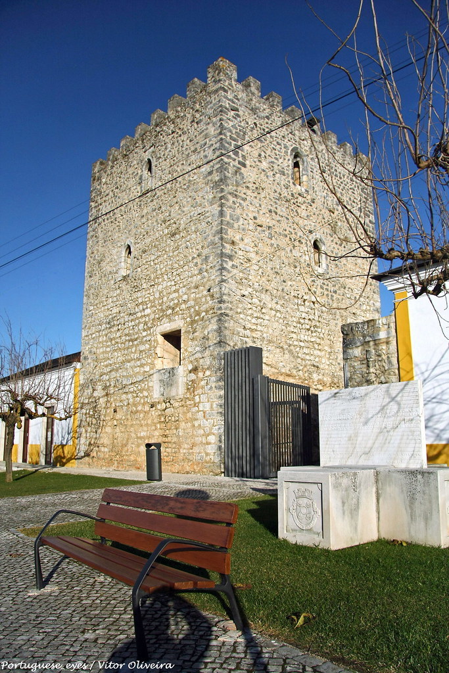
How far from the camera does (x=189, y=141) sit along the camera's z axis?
13.8 m

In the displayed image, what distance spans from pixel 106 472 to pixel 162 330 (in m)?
4.07

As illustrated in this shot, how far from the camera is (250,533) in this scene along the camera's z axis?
540 centimetres

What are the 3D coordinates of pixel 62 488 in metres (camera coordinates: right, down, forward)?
(-3.10, 2.91, 10.02)

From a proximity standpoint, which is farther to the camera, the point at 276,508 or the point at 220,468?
the point at 220,468

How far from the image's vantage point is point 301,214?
14930mm

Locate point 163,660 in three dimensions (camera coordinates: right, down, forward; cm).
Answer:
(-31, 163, 263)

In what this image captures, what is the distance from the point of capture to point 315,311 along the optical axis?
1483 centimetres

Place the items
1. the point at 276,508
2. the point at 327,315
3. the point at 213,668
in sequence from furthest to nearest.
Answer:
the point at 327,315, the point at 276,508, the point at 213,668

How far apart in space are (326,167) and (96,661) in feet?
52.2

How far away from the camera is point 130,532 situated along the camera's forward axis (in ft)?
13.1

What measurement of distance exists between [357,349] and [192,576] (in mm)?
7176

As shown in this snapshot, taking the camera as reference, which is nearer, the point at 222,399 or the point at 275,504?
the point at 275,504

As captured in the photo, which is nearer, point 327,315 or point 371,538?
point 371,538

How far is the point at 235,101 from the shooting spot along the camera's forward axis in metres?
13.4

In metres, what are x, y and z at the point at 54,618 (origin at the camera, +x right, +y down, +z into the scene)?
(-1.06, 1.75, 3.27)

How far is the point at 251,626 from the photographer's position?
3.06 metres

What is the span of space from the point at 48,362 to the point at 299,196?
9356 mm

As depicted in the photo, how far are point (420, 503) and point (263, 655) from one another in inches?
107

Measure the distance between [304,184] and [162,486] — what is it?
9846mm

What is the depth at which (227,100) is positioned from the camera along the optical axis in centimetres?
1312

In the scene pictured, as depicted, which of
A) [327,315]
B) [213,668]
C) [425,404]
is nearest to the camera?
[213,668]

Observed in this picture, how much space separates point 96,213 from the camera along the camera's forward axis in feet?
56.1
